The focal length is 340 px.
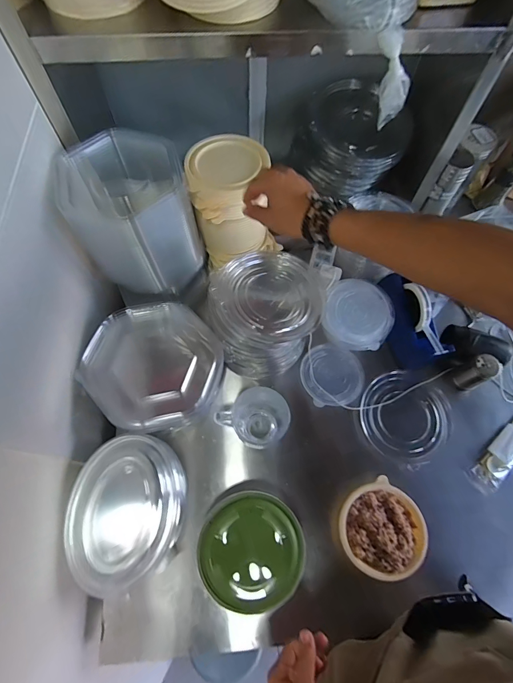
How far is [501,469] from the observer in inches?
26.62

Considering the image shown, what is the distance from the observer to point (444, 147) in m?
0.68

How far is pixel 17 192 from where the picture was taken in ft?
1.68

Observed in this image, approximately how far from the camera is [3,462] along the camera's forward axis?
16.71 inches

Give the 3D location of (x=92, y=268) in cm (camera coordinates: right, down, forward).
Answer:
(-30.6, -13.5, 65.7)

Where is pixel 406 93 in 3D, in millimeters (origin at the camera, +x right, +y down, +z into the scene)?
(222, -364, 521)

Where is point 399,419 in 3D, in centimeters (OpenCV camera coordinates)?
(32.0, 17.6, 76.3)

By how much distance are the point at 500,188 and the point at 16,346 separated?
1.02 meters

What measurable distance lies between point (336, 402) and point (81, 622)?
23.50 inches

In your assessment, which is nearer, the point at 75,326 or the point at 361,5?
the point at 361,5

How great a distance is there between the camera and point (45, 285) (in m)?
0.56

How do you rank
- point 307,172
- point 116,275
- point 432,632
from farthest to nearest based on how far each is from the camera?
point 307,172 > point 116,275 > point 432,632

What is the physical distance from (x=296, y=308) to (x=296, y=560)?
1.398ft

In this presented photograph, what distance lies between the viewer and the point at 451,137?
0.66 meters

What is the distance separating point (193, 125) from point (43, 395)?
722 mm

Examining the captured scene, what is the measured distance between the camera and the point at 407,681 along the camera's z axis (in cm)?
36.1

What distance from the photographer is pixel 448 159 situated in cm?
70.0

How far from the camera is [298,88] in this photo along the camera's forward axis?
0.76 metres

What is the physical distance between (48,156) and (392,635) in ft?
2.91

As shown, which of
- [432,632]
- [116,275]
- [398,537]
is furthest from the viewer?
[116,275]

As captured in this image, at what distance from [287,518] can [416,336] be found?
44.6 cm

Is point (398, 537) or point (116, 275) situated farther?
point (116, 275)

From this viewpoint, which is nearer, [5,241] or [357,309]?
[5,241]
